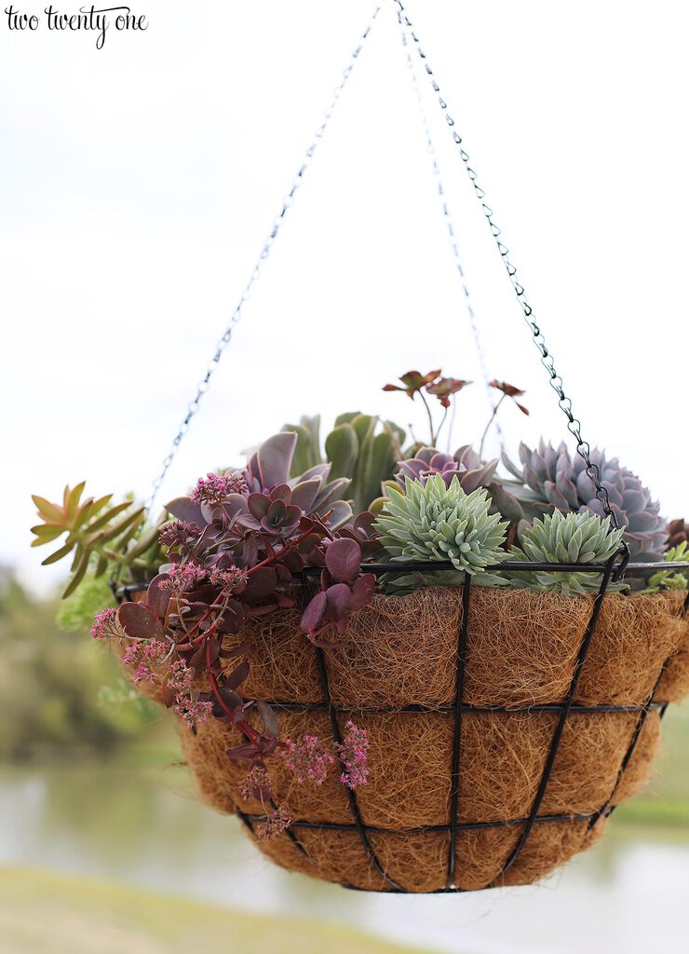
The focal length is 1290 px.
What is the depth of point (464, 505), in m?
0.74
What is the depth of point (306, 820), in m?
0.82
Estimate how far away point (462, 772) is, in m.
0.79
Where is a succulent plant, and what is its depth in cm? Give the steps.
Position in the image: (265, 484)
Edges: (166, 506), (347, 481)
Apparent size = √((347 - 166)² + (506 - 481)²) = 183 px
Physical size ≈ 11.0 cm
Distance from the camera = focal length × physical size / apparent size = 1290 × 11.0 / 183 = 77.5 cm
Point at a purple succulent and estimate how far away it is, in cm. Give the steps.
Position in the image: (448, 468)
Edges: (398, 466), (494, 470)
Apparent size = √((494 - 398)² + (470 - 466)²) = 96 px
Physical size ≈ 6.2 cm
Distance from the camera = focal length × physical size / apparent size = 1290 × 6.2 / 96 = 83.3 cm
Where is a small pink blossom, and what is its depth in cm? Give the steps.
Position in the image: (354, 756)
Edges: (354, 723), (354, 788)
Apparent size = 788 - 723 = 65 px
Physical size ≈ 3.7 cm
Distance from the camera = focal length × physical size / apparent size = 1290 × 3.7 / 65 = 73.4 cm
